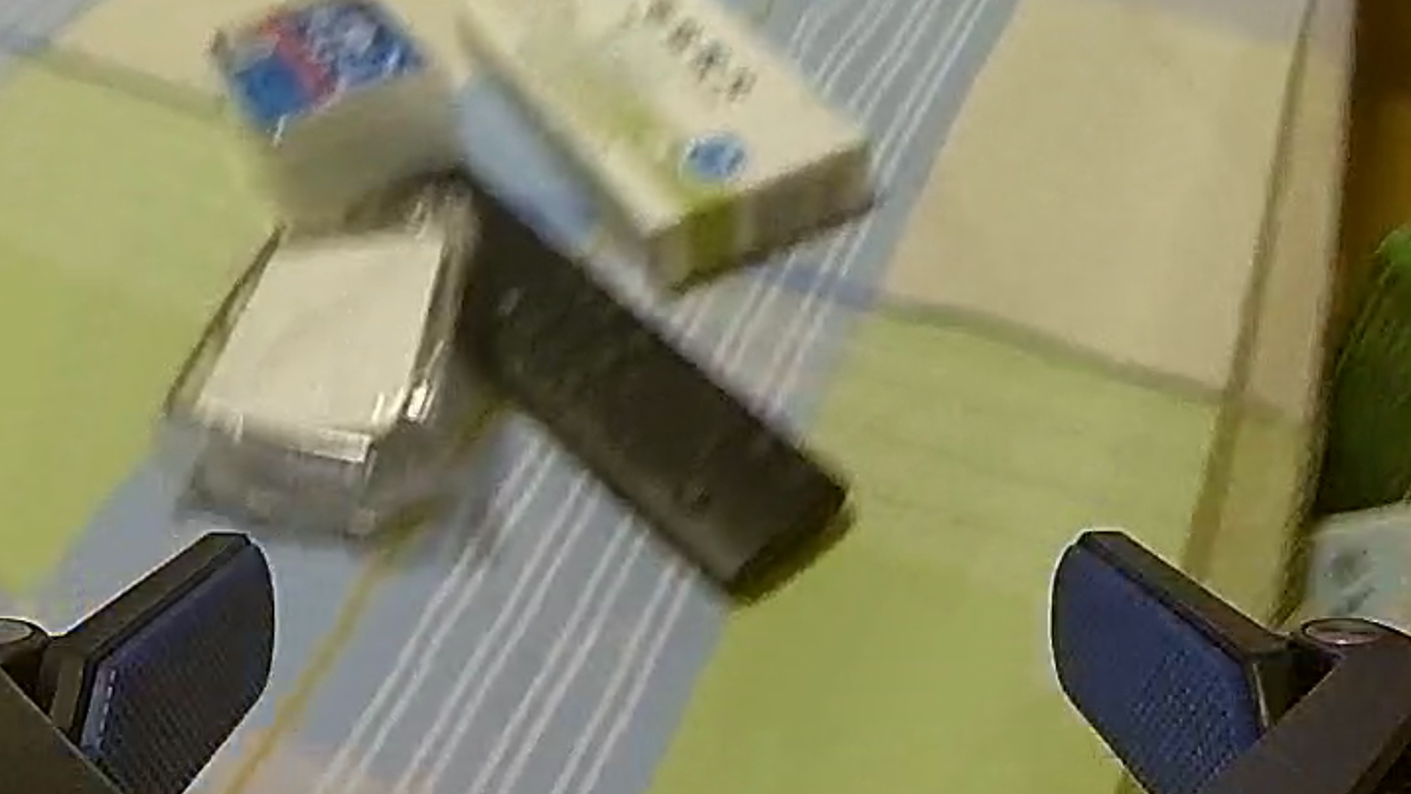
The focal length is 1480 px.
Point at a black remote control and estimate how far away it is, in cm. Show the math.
Location: (679, 449)
Edges: (572, 453), (667, 338)
Apparent size = sqrt((667 - 572)^2 + (453 - 338)^2) = 149 px
Real size: about 3.6 cm
Depth = focal length * real size / apparent size = 1480 * 3.6 / 149 = 35.8 cm
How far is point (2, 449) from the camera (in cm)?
34.1
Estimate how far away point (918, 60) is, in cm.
46.5
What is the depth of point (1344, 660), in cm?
9.0
